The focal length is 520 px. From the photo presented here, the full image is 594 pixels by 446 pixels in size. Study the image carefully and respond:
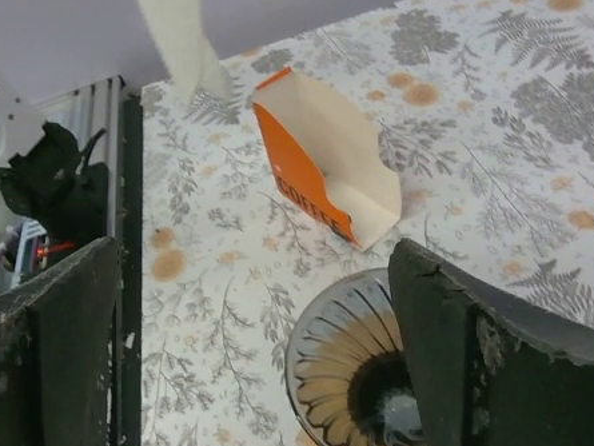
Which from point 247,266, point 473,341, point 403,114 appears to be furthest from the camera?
point 403,114

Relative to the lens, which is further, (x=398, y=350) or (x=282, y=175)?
(x=282, y=175)

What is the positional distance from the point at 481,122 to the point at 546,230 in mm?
154

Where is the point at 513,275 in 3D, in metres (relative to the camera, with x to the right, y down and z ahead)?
(0.184, 0.044, 0.463)

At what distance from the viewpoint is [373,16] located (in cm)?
75.5

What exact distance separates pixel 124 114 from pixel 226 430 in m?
0.520

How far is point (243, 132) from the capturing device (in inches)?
25.92

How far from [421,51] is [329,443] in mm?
550

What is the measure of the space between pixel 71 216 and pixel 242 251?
0.200 m

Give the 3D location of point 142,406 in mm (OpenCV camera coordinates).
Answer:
(-137, 161, 461)

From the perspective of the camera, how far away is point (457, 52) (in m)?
0.662

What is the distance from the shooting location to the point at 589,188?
498 mm

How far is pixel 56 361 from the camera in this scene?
10.3 centimetres

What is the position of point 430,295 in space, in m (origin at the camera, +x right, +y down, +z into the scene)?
(0.029, 0.016, 0.120)

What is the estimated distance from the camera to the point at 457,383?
0.106m

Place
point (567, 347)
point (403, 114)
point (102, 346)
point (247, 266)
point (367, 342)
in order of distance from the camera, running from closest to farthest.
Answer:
point (567, 347) → point (102, 346) → point (367, 342) → point (247, 266) → point (403, 114)

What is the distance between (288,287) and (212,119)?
0.958 feet

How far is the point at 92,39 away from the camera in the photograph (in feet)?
2.502

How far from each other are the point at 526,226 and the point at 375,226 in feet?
0.444

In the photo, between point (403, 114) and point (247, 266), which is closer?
point (247, 266)

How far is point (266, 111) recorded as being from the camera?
0.472 metres

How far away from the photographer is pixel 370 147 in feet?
1.641

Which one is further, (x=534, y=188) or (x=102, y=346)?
(x=534, y=188)
